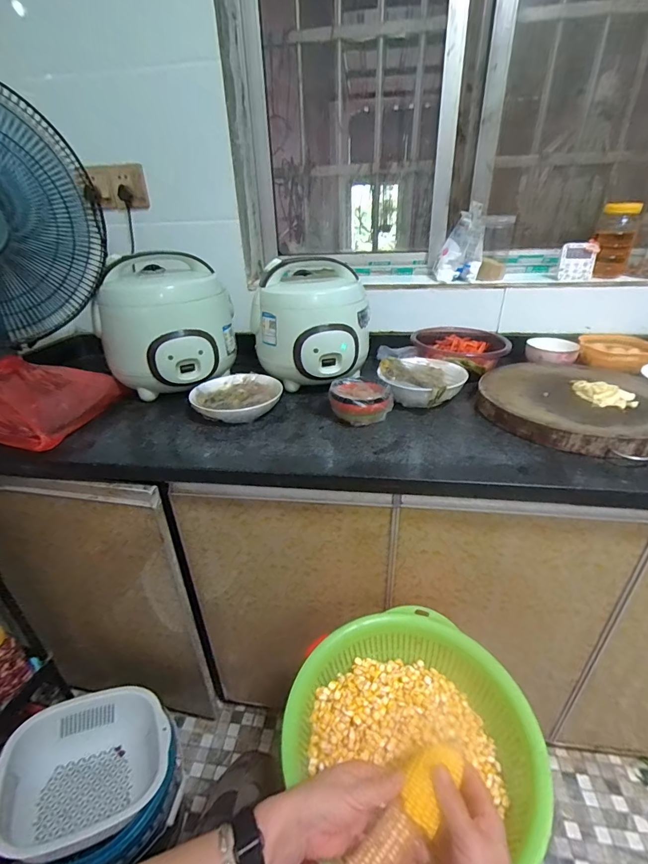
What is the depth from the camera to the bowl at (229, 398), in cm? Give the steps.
Edges: (188, 397), (282, 393)
Real size across the line of sight: about 19.8 cm
Apparent size = sqrt((282 - 188)^2 + (397 - 393)^2) = 94 px
Focal length: about 400 px
Distance = focal length * real size / apparent size = 400 * 19.8 / 94 = 84.3 cm
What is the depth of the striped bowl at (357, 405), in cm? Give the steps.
Edges: (328, 401), (393, 401)
Real size across the line of sight: about 12.4 cm
Apparent size = 393 - 328 = 65 px
Distance = focal length * real size / apparent size = 400 * 12.4 / 65 = 76.3 cm
